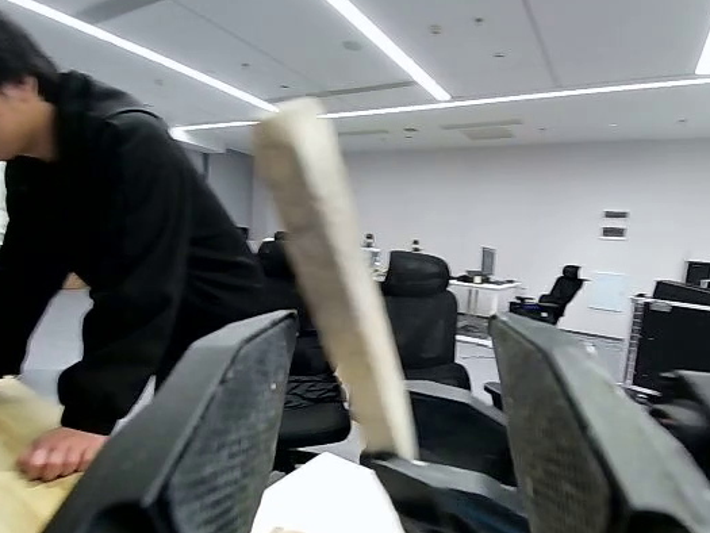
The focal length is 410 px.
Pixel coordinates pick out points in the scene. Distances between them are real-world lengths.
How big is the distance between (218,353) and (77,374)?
2.592 feet

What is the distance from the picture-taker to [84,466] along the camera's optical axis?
648 mm

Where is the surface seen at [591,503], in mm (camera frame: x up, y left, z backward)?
(-32, -32, -52)

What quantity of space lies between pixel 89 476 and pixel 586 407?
0.233ft

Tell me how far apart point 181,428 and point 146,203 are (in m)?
0.771

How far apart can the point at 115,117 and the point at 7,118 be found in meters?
0.157

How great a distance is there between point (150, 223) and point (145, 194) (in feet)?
0.169

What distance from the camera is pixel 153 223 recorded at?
0.748 metres

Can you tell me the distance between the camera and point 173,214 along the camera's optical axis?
0.770m

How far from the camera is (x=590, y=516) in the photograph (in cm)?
5.2

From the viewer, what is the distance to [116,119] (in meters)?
0.746

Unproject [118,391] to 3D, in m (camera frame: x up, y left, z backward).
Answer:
(-0.209, 0.392, -0.703)

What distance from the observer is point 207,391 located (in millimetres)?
65

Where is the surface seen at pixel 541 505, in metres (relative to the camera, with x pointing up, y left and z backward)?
(-0.041, -0.032, -0.067)

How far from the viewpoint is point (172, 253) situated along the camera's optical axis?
76.6cm

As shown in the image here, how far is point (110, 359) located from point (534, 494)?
31.01 inches

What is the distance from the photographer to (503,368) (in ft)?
0.279

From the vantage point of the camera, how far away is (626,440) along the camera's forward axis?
52mm
